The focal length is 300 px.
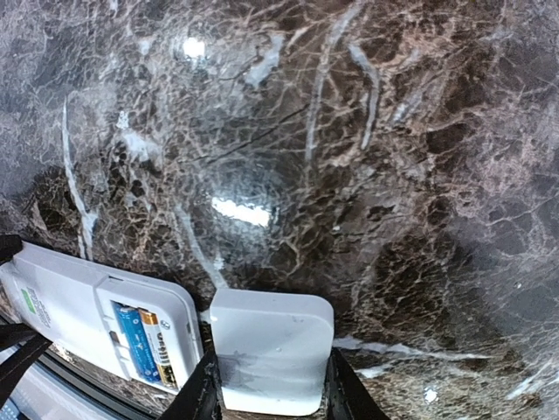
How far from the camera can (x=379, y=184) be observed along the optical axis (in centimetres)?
7.3

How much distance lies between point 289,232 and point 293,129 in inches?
1.12

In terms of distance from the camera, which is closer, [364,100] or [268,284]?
[364,100]

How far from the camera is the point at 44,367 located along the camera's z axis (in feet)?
0.641

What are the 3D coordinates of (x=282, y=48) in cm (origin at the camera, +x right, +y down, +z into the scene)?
(0.3, -4.0, 6.7)

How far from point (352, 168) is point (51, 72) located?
113 mm

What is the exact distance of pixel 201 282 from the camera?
0.099m

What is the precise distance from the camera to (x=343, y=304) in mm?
89

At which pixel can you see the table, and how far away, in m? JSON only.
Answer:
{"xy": [349, 131], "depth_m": 0.070}

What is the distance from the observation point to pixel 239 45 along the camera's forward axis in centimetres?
6.9

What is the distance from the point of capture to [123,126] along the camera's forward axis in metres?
0.085

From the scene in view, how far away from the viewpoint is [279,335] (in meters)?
0.081

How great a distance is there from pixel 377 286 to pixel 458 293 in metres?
0.027

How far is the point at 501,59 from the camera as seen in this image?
53 millimetres

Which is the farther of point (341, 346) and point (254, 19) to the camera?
point (341, 346)

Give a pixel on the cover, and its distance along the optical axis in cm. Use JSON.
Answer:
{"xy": [271, 346], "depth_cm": 8.3}

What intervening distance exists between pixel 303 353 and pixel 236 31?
92 mm

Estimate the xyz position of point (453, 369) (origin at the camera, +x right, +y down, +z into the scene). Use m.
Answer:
(0.070, 0.061, 0.089)

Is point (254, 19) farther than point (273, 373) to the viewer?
No
